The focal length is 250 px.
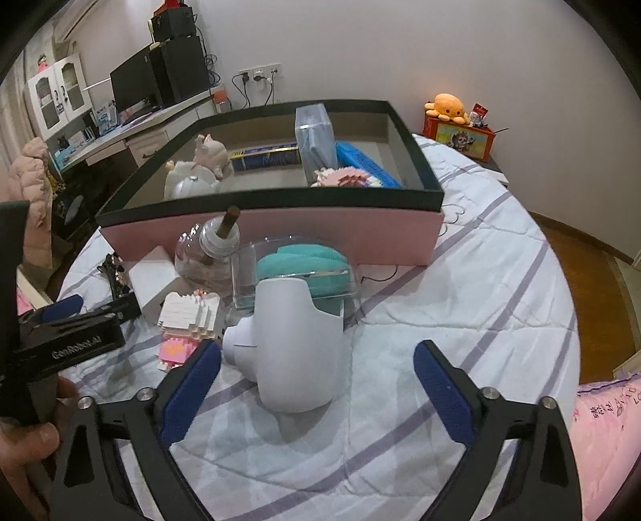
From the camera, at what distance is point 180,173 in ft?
0.601

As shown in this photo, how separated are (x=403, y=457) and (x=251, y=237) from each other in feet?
0.502

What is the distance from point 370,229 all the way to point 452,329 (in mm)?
77

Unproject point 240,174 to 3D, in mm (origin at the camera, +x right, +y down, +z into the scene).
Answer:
(-85, -114, 255)

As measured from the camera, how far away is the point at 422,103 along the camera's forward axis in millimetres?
927

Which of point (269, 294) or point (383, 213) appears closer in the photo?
point (269, 294)

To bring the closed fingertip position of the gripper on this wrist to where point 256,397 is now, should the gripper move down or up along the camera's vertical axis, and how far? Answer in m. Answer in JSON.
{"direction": "down", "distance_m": 0.028}

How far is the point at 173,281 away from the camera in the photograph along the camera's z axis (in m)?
0.146

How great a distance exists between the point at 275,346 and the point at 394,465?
0.082 m

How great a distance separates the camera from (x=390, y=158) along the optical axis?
0.246m

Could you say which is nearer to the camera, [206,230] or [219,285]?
[206,230]

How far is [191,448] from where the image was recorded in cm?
9.6

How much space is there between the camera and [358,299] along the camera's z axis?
0.149m

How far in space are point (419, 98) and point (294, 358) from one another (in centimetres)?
132.7

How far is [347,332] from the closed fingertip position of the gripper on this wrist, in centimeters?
1.8

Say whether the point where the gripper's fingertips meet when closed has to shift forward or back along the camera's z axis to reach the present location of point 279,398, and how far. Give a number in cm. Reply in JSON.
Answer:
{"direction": "back", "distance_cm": 3.8}

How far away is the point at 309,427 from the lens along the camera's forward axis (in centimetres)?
10.5

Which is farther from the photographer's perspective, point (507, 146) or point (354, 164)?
point (507, 146)

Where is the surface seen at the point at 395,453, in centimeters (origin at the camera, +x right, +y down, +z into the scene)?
(3.8, 8.5, 9.1)

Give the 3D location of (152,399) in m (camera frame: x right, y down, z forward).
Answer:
(-0.052, 0.040, 0.059)

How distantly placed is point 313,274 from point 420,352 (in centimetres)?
6.1

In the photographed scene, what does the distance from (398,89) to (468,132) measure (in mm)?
404

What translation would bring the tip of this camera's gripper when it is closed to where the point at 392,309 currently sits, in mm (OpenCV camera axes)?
(44, -16, 12)

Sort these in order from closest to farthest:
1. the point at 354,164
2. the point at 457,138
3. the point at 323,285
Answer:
the point at 323,285 < the point at 354,164 < the point at 457,138

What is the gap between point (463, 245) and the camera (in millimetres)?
166

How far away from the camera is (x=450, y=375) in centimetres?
7.4

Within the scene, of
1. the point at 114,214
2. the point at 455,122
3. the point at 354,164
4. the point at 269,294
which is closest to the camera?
the point at 269,294
